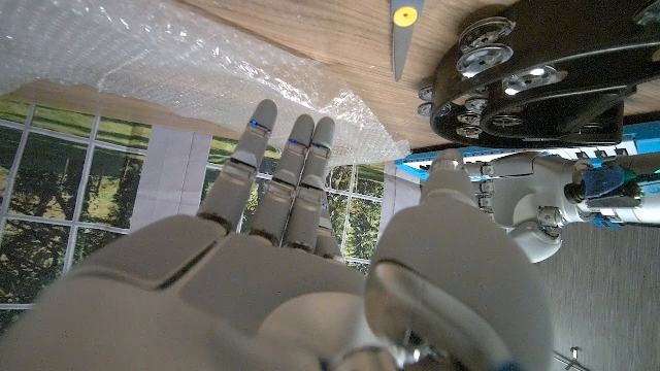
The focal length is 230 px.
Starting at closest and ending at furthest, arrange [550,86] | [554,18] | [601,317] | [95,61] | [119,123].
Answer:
[554,18] → [550,86] → [95,61] → [119,123] → [601,317]

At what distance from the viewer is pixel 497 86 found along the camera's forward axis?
212mm

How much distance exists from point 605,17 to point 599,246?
1908 millimetres

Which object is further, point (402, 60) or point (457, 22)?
point (402, 60)

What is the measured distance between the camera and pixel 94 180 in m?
0.60

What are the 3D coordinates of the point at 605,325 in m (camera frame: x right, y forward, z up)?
(1.536, 1.301, -0.691)

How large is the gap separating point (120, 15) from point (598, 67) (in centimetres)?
35.8

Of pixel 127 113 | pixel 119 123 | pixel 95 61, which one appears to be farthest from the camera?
pixel 119 123

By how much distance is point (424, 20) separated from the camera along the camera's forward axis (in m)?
0.18

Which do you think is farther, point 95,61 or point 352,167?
point 352,167

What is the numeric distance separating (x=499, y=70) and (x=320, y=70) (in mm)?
166

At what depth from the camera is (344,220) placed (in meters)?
0.76

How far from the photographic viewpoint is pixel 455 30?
0.19 metres

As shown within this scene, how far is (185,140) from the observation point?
65.0cm

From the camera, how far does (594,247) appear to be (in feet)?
4.51

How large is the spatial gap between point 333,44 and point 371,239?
627 millimetres

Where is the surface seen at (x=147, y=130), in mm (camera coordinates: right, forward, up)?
(-511, 629, 159)

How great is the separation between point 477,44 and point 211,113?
43.1 cm

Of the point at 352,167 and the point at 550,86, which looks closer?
the point at 550,86

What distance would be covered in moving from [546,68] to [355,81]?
180 mm

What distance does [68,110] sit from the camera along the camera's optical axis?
1.903ft

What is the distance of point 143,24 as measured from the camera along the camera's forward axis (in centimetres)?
18.4

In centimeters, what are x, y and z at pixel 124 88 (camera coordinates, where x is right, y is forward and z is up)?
(-34.1, 37.2, 15.7)
